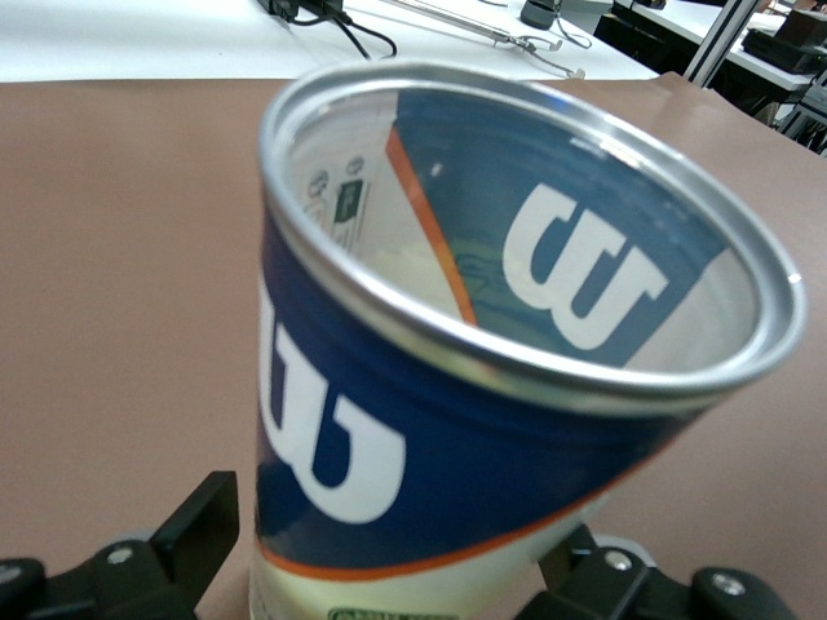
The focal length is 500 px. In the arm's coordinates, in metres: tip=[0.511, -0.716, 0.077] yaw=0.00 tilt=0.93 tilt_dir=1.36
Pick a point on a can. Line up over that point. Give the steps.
Can: at (491, 388)
Where the gripper would land: (348, 587)
Offset right in the image ≈ -0.008 m, after correcting for the viewing angle (in raw pixels, the point is right of the landing spot)
Offset up in the image ≈ -0.036 m, after correcting for the viewing angle (in raw pixels, the point is above the landing spot)
Image right, in the arm's axes = (cos(yaw), sin(yaw)) = (cos(0.00), sin(0.00)) = (1.000, 0.000)
Image up, in the arm's axes = (-sin(yaw), cos(yaw)) = (0.000, 1.000)
Move = offset right · image right + offset up · image up = -0.008 · (1.000, 0.000) + (-0.036) · (0.000, 1.000) = (-0.008, -0.036) m
Goal = tip + move = (0.511, -0.716) + (-0.008, -0.036) = (0.503, -0.752) m
Length of the move = √((-0.008)² + (-0.036)²) = 0.037 m
Lined up to begin with (within 0.02 m)? 0.037 ≥ 0.02, so no
